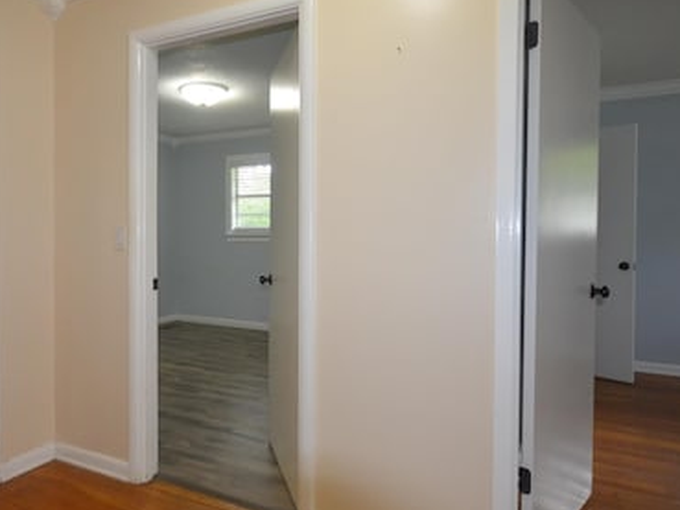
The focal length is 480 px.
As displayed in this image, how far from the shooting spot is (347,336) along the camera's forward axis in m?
1.85

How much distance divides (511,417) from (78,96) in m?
2.36

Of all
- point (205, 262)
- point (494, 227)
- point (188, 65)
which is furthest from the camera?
point (205, 262)

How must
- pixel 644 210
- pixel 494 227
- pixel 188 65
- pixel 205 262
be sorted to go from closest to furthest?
pixel 494 227
pixel 188 65
pixel 644 210
pixel 205 262

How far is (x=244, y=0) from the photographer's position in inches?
75.3

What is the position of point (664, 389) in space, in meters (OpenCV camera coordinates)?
(2.50, 1.05, 4.33)

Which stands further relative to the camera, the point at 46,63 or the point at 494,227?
the point at 46,63

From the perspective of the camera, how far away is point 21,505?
1972 mm

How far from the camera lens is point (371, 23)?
1.74 m

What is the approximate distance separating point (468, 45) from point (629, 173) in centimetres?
330

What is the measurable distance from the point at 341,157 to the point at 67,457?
2.10 metres

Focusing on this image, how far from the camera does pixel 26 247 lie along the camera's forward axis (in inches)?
86.8

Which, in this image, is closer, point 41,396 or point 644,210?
point 41,396

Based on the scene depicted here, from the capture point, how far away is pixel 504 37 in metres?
1.61

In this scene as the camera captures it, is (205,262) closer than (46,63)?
No

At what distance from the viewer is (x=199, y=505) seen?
6.91 ft

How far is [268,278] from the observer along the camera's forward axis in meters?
2.63

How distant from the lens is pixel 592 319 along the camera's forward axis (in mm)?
2351

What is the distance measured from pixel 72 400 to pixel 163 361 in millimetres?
2146

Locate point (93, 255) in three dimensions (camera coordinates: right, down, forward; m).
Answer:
(-1.25, 0.00, 2.25)

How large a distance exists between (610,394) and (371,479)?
302cm

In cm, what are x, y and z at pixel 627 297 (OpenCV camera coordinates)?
(231, 33, 443)

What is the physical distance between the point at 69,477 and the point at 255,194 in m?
4.19
